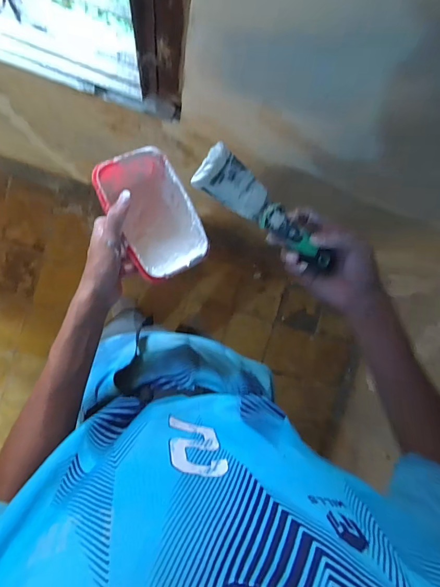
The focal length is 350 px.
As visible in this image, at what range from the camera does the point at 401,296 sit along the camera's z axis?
1.477m

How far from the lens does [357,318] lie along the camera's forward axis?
44.2cm

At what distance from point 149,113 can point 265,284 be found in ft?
3.382

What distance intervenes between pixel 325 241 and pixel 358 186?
0.376m

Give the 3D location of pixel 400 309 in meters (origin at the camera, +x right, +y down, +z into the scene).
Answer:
(0.766, 0.070, 1.474)

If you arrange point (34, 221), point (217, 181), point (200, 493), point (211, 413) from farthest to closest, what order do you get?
point (34, 221), point (211, 413), point (217, 181), point (200, 493)

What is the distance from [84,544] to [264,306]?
1.435m

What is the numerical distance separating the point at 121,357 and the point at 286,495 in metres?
0.348

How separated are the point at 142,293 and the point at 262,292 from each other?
0.541 meters

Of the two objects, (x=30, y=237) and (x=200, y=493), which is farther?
(x=30, y=237)

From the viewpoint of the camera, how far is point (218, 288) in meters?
1.583

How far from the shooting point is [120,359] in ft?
1.796

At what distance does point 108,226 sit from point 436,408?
1.516 feet

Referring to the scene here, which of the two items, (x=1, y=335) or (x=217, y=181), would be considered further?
(x=1, y=335)

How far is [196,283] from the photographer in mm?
1563

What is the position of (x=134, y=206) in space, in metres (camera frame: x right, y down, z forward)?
(-0.125, -0.128, 0.511)

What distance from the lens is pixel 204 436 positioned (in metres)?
0.373

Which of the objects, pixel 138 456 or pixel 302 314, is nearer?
pixel 138 456

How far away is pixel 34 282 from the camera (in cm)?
147.8

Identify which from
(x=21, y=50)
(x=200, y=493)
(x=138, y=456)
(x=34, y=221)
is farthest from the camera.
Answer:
(x=34, y=221)

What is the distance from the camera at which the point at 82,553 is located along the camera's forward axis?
0.693 feet

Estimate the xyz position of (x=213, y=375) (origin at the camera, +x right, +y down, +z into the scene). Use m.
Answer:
(-0.010, 0.124, 0.529)

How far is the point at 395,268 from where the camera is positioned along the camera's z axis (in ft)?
4.773
